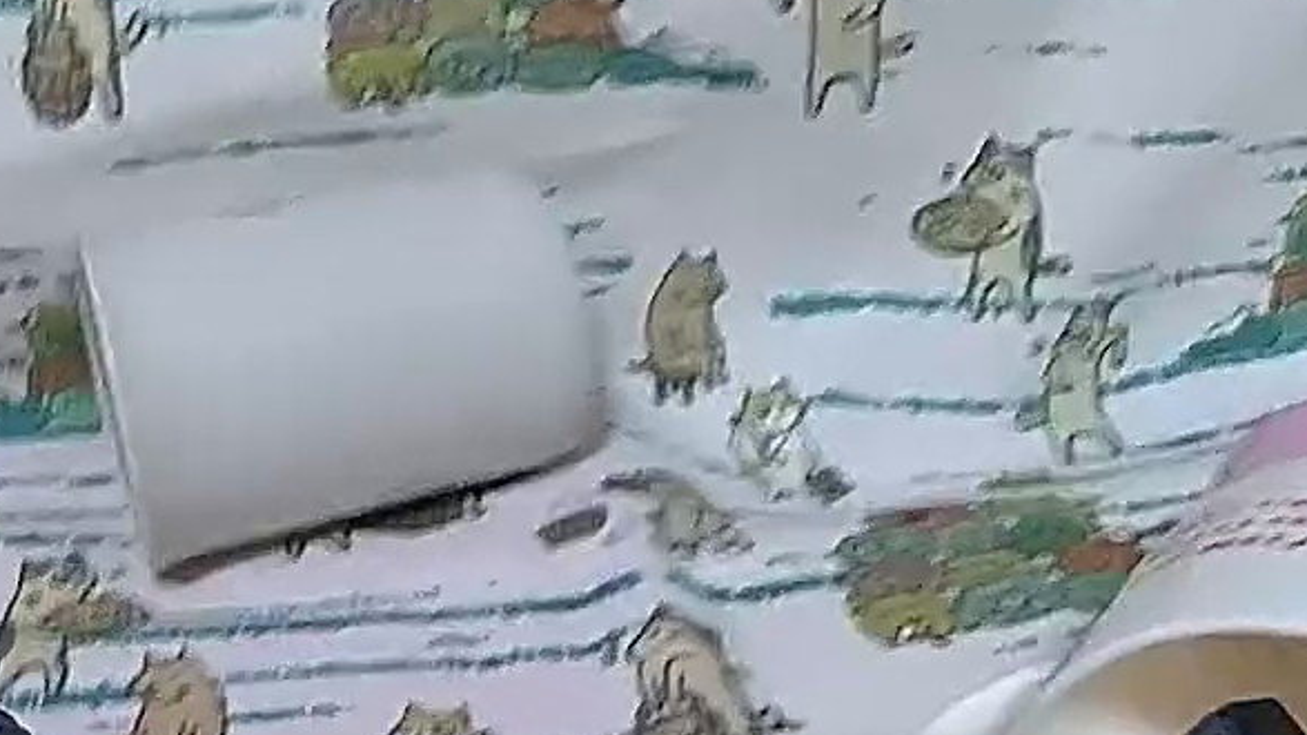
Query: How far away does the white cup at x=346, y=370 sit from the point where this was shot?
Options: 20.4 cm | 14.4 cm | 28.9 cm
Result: 28.9 cm
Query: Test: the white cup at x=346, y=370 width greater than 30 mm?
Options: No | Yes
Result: Yes
